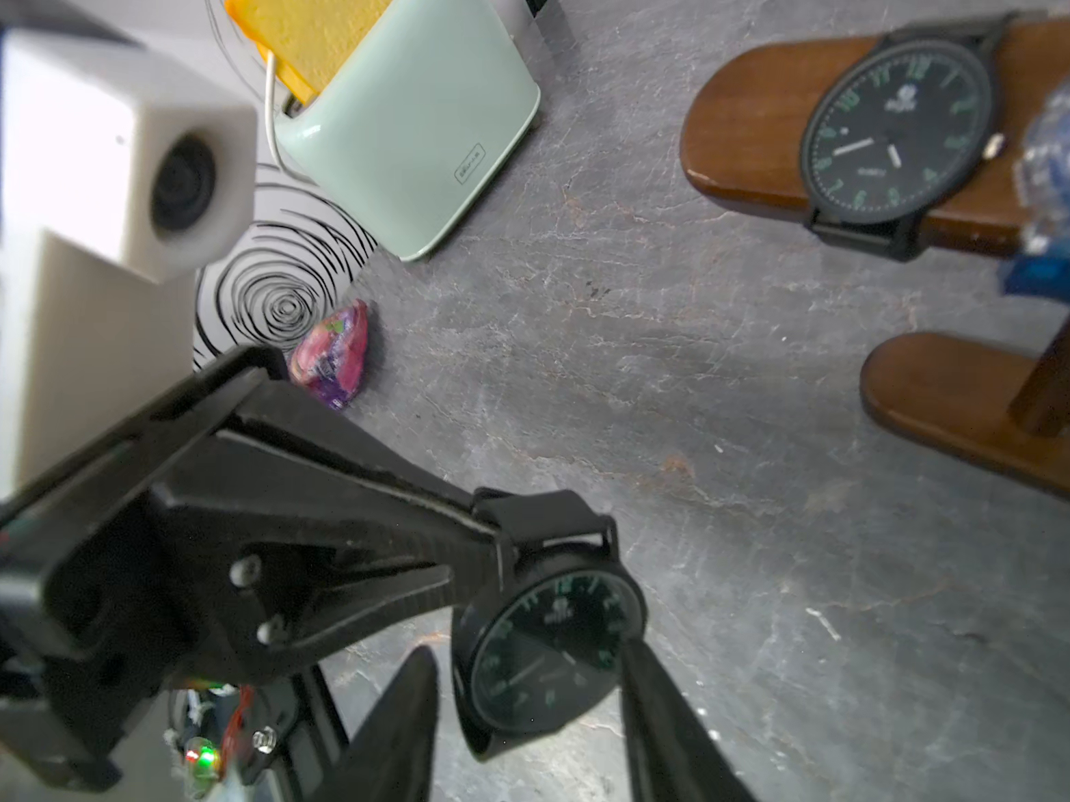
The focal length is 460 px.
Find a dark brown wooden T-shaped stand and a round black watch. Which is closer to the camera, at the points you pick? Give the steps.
Dark brown wooden T-shaped stand: at (1047, 420), depth ≈ 17.4 cm
Round black watch: at (897, 141), depth ≈ 11.4 cm
Compare the depths: 11.4 < 17.4
Closer to the camera: round black watch
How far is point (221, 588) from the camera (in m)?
0.11
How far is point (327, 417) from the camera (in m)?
0.13
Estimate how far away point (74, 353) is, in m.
0.09
